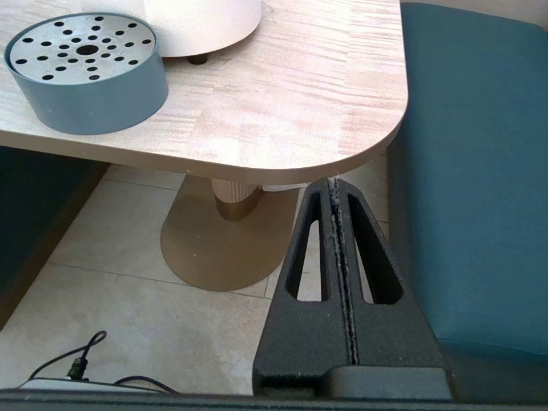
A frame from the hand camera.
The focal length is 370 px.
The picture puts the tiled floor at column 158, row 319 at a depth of 91.6 cm.
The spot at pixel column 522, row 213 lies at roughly 60.6 cm from the camera.
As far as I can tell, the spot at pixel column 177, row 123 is 33.3 cm from the camera.
